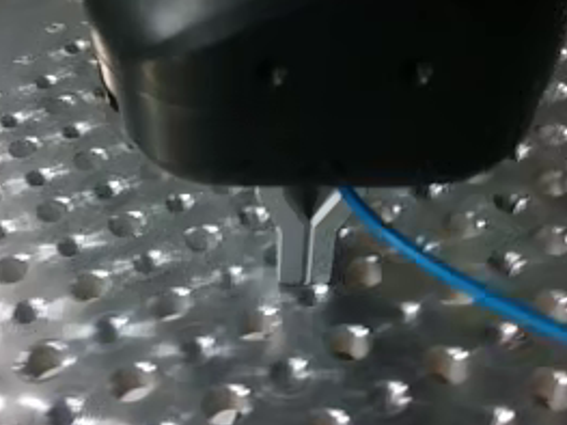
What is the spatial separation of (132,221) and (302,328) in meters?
0.051

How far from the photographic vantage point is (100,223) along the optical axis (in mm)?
157

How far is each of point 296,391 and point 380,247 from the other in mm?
42

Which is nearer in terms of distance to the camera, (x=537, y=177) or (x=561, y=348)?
(x=561, y=348)

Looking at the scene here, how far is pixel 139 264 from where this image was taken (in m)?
0.149

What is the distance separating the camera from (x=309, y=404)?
0.413ft

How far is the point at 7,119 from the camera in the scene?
0.609 feet

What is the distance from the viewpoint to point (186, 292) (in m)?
0.144

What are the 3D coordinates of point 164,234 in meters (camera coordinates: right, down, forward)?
(-0.028, 0.005, 0.155)

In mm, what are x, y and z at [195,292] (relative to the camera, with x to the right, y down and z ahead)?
(-20, 18, 144)

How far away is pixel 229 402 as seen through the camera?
0.412 feet

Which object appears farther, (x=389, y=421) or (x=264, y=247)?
(x=264, y=247)

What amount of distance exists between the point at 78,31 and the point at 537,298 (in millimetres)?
162

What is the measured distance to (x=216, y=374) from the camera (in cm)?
13.0

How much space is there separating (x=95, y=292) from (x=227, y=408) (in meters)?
0.041

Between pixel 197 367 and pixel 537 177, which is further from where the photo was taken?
pixel 537 177

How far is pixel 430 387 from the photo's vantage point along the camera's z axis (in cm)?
12.9
